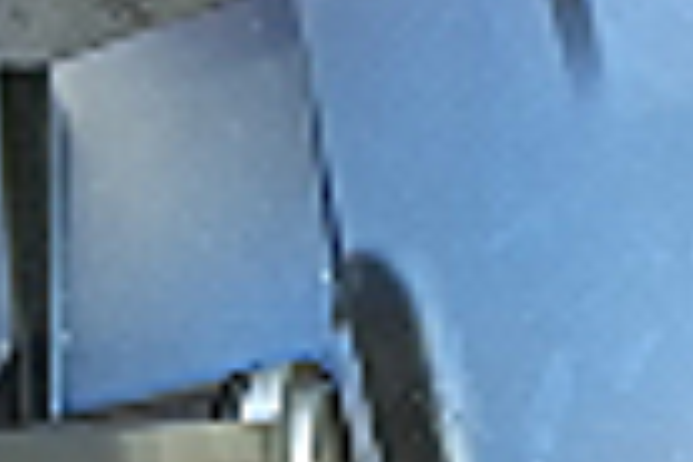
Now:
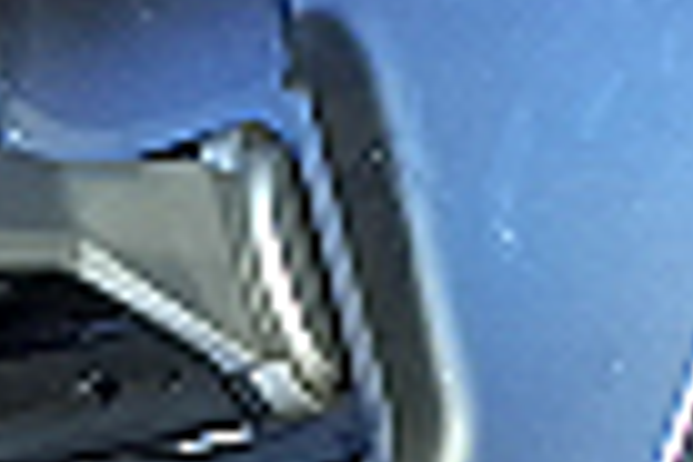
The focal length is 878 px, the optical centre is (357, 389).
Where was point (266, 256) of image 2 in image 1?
out of view
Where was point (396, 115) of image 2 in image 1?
[437, 355]
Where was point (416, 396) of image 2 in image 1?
out of view
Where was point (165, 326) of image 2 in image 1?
out of view
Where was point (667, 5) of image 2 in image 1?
out of view
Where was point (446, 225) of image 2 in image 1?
out of view
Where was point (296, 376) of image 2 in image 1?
out of view
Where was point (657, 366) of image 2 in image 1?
out of view
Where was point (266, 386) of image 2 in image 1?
out of view
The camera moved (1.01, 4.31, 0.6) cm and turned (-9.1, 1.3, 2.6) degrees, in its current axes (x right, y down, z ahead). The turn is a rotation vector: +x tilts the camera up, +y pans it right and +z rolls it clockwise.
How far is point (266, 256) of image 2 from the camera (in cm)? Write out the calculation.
Match in image 1: out of view, so can't triangulate
Estimated depth: about 35.3 cm
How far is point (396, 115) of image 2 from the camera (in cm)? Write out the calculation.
Match in image 1: (437, 355)
Lens distortion: small
With the camera's turn undone = (437, 355) rotated by (9.1, -1.3, -2.6) degrees = (413, 210)
Shift in y = 210 - 115 = 95 px
Pixels from centre = 210 - 389 = -179 px
Depth = (focal length * move down - pixels from centre * move ahead) / shift = (878 * 4.31 - (-179) * 0.6) / 95 = (3784.18 - (-107.4)) / 95 = 3891.58 / 95 = 41.0 cm
